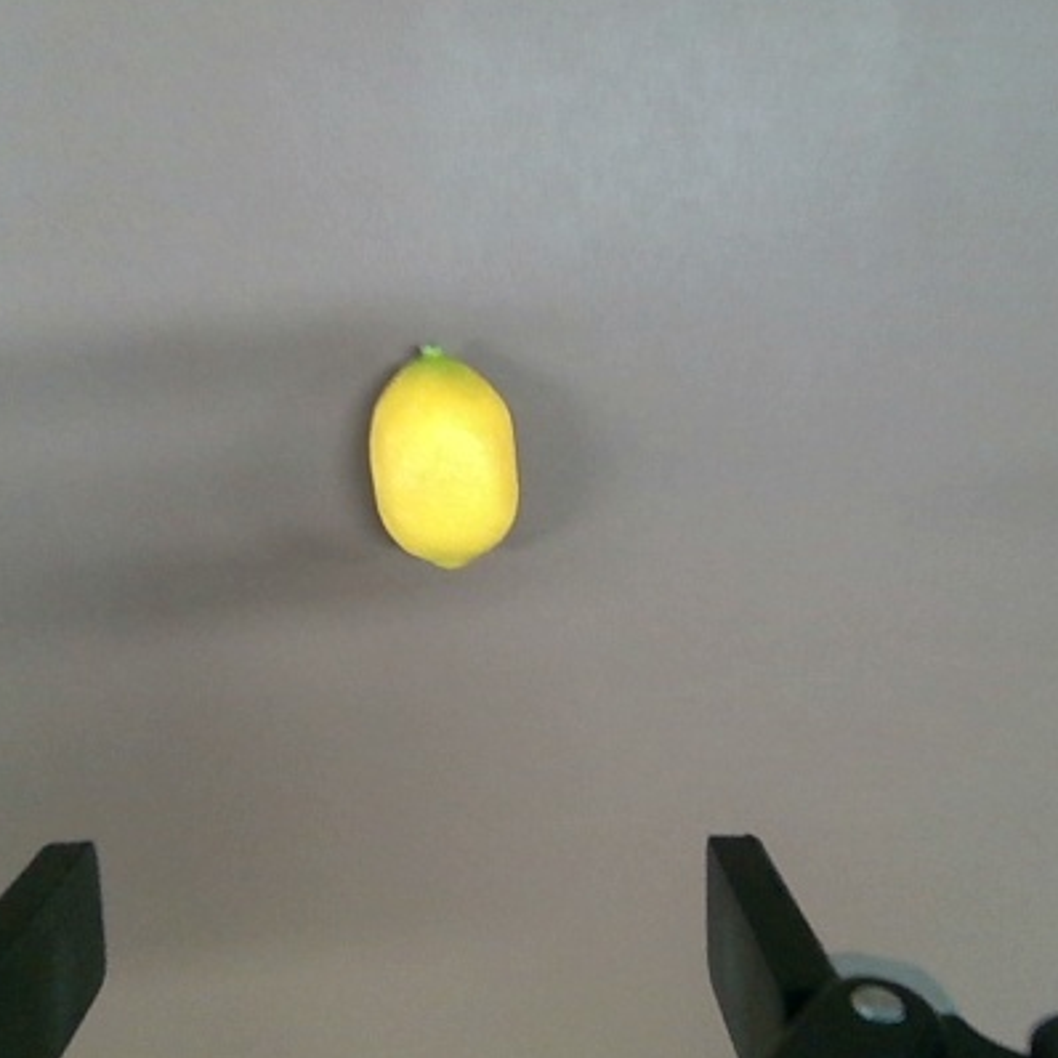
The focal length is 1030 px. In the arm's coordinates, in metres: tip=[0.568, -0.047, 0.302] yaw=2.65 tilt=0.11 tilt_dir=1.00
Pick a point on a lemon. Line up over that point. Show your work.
Lemon: pixel (442, 455)
Spot straight below the gripper: (445, 486)
Gap right in the image ~ -0.002 m
Gap up in the image ~ 0.012 m
Image right, in the arm's axes = (cos(yaw), sin(yaw)) = (cos(2.65), sin(2.65)) = (-0.882, 0.472)
Image up, in the arm's axes = (-sin(yaw), cos(yaw)) = (-0.472, -0.882)
Move = gap right * image right + gap up * image up = -0.002 * (-0.882, 0.472) + 0.012 * (-0.472, -0.882) = (-0.004, -0.012) m
Target = tip + move = (0.568, -0.047) + (-0.004, -0.012) = (0.564, -0.059) m
Distance to move = sqrt((-0.004)**2 + (-0.012)**2) = 0.013 m
Lined up before the move (within 0.02 m)? 0.013 < 0.02, so yes
